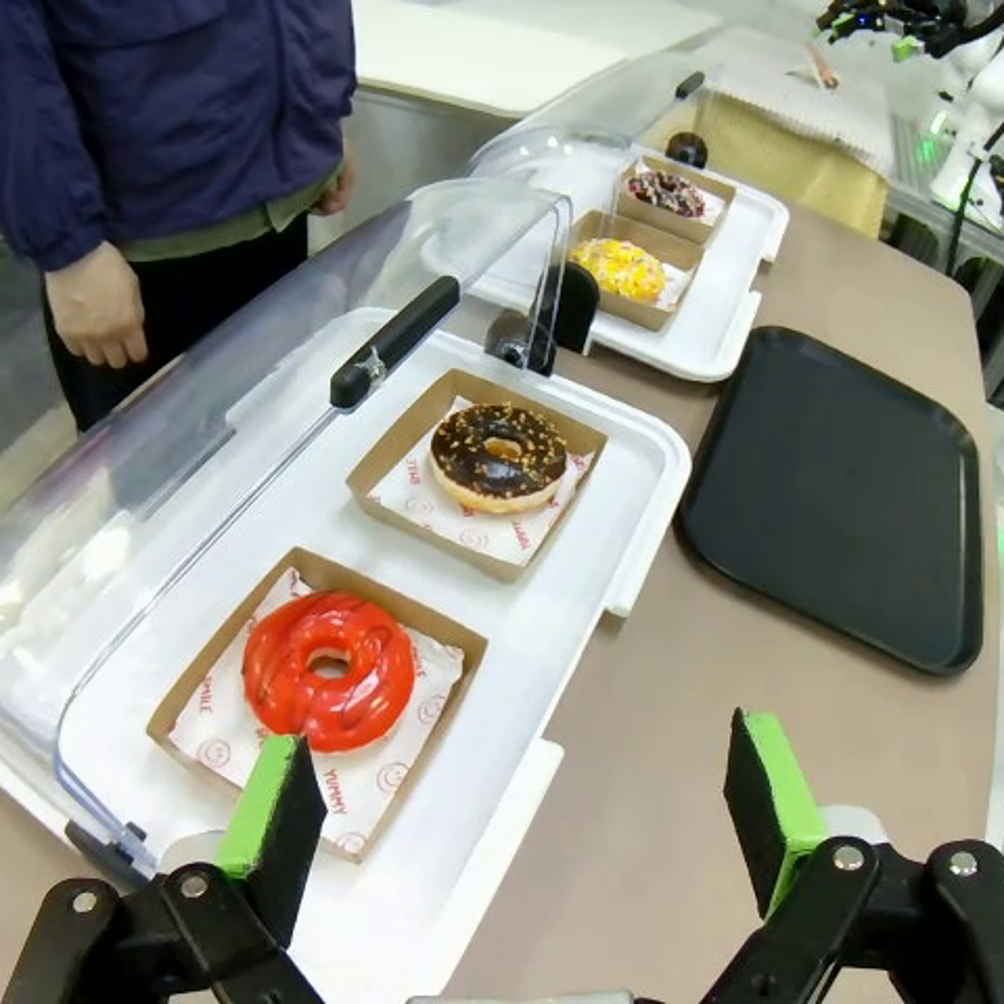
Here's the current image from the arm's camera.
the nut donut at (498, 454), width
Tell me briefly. It's about 9.2 centimeters across.
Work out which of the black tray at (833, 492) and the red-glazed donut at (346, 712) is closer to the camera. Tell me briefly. Going with the red-glazed donut.
